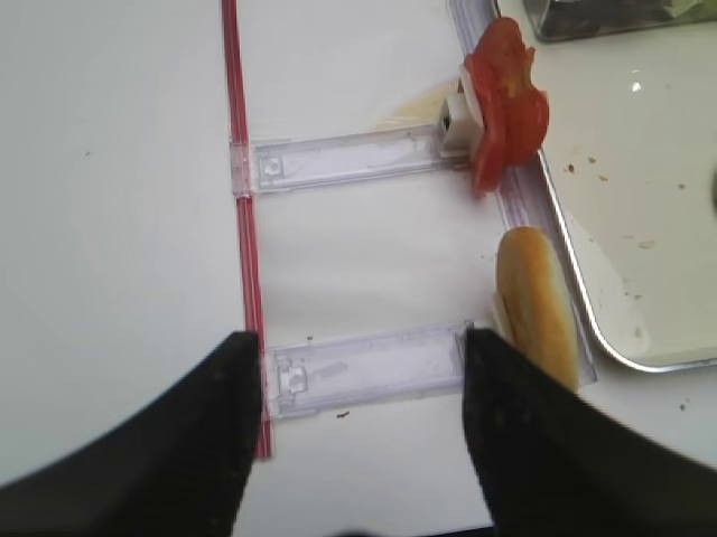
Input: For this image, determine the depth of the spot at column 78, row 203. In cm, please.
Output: approximately 34.8 cm
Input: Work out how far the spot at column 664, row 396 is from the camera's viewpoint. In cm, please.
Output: approximately 30.6 cm
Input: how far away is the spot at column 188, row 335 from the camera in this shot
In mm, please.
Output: approximately 318 mm
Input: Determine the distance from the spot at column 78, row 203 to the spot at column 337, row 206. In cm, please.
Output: approximately 16.3 cm
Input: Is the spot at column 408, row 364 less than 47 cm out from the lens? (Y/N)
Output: Y
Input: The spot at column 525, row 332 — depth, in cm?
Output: approximately 24.1 cm
